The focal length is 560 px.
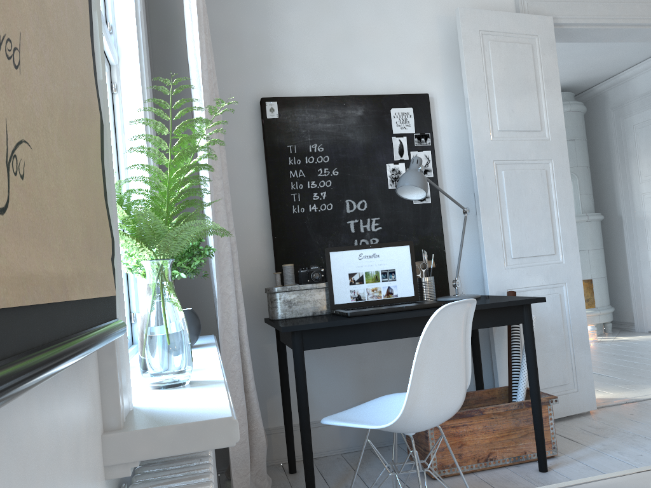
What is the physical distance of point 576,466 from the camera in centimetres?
248

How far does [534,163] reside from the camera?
3232 millimetres

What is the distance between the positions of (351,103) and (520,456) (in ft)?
6.44

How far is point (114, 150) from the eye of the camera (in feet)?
6.34

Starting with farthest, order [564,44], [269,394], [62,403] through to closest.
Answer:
[564,44], [269,394], [62,403]

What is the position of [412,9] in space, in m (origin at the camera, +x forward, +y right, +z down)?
(3.24, 0.50, -1.41)

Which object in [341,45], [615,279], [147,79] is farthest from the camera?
[615,279]

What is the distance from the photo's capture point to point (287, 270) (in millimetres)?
2725

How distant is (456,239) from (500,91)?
87 cm

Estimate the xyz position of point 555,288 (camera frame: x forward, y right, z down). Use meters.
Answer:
(3.22, 1.31, 0.19)

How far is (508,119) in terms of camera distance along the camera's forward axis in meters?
3.18

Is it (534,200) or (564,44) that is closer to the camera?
(534,200)

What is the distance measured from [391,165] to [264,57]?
0.90 m

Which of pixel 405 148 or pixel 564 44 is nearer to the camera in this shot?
pixel 405 148

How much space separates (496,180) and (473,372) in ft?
3.57

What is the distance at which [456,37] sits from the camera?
3.29 meters

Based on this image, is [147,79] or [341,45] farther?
[341,45]

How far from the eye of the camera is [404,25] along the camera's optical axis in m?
3.23

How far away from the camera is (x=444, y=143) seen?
324cm

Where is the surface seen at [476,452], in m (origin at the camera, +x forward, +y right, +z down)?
(2.53, 0.68, 0.89)

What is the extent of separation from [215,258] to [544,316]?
2.02 m

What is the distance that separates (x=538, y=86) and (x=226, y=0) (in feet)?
6.01

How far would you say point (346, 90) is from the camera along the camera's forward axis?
3.13 m
